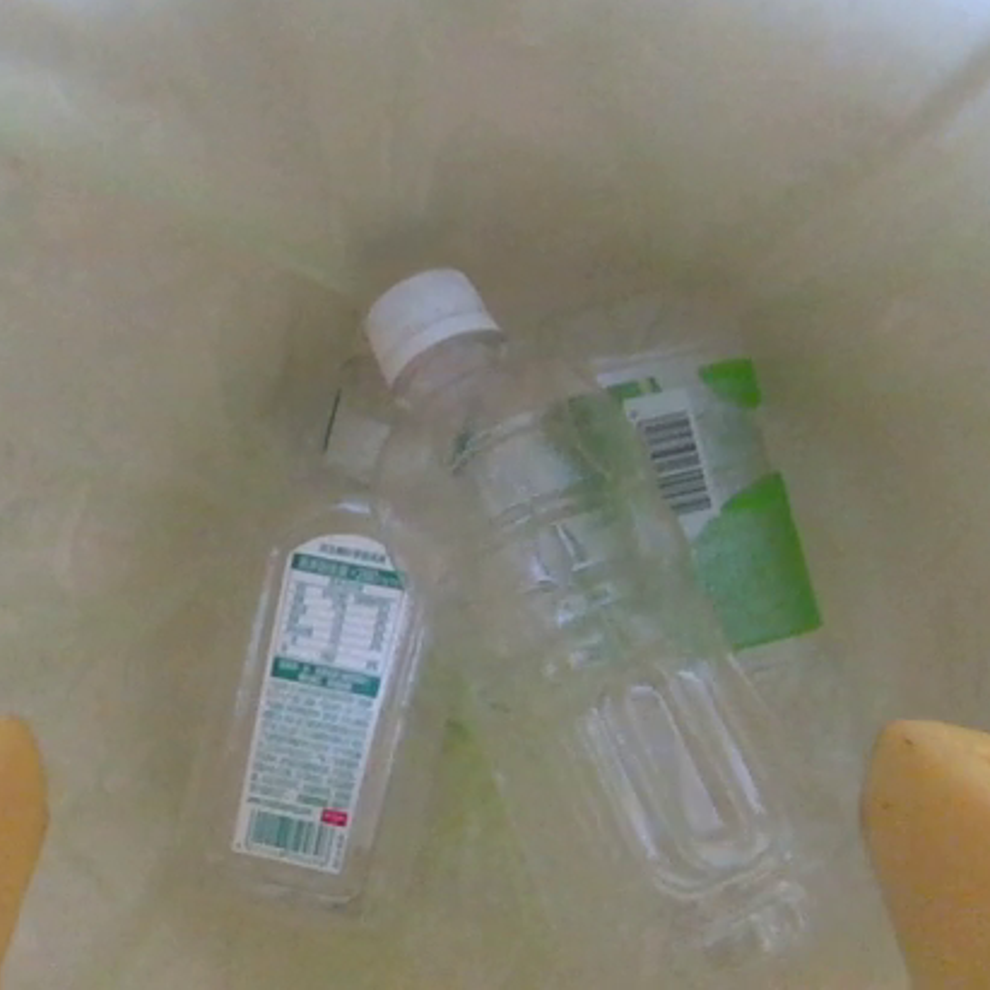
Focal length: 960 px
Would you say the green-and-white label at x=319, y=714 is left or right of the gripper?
left
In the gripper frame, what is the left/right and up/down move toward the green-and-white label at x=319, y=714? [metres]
left: 0.030; down: 0.091
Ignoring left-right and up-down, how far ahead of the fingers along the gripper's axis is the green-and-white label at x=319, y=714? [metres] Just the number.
0.102
